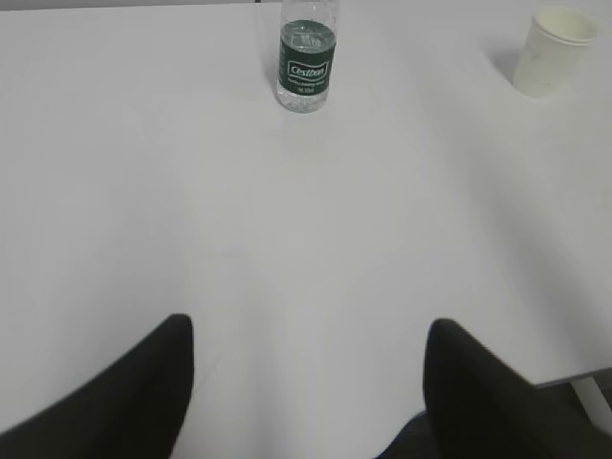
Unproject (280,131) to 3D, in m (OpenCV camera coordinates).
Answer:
(-0.026, -0.087, 0.497)

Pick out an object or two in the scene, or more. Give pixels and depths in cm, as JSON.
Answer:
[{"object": "table", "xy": [286, 239], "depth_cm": 40.7}]

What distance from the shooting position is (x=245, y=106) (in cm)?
51.8

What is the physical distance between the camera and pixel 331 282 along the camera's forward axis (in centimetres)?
38.3

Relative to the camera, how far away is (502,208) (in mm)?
448

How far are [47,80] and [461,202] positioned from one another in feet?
1.496

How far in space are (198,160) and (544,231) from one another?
332 mm

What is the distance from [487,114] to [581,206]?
14.6 centimetres

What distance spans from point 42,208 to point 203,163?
0.469ft

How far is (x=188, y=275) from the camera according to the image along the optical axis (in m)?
0.378

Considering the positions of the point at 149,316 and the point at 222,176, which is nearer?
the point at 149,316

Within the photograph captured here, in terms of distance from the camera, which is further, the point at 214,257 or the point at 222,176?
the point at 222,176

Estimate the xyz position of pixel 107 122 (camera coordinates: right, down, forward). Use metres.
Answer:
(-0.202, -0.093, 0.484)

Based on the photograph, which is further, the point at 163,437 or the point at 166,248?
the point at 166,248

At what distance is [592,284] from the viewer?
15.77 inches

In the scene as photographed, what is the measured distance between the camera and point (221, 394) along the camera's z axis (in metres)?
0.322

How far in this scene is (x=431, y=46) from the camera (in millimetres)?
619

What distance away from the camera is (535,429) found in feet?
0.240
